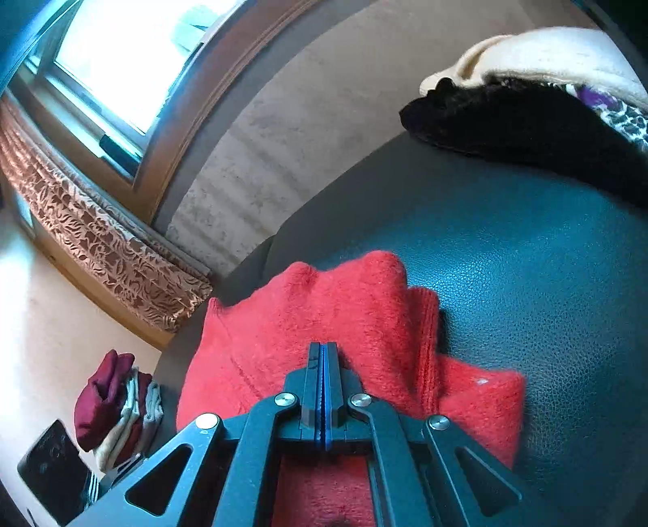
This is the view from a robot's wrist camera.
Question: Do you think the spot at <395, 125> or the spot at <489, 433> is closer to the camera? Use a full sentence.
Answer: Of the two, the spot at <395, 125> and the spot at <489, 433>, the one nearest the camera is the spot at <489, 433>.

Question: I want to know how far the spot at <405, 176> is from the camera. Use a full sentence.
Answer: The spot at <405, 176> appears at a camera distance of 28.1 centimeters.

Question: distance from the spot at <343, 482> to the spot at <489, 433>? Use a full sentence.
Answer: The distance separating the spot at <343, 482> and the spot at <489, 433> is roughly 6.2 centimeters.

Question: So is the spot at <343, 482> further from the camera than 11 centimeters, would you say? (yes/no)
Answer: No

Question: camera to the spot at <146, 100> distance pls
Use a full sentence.
Answer: From the viewpoint of this photo, the spot at <146, 100> is 46.7 centimeters away.

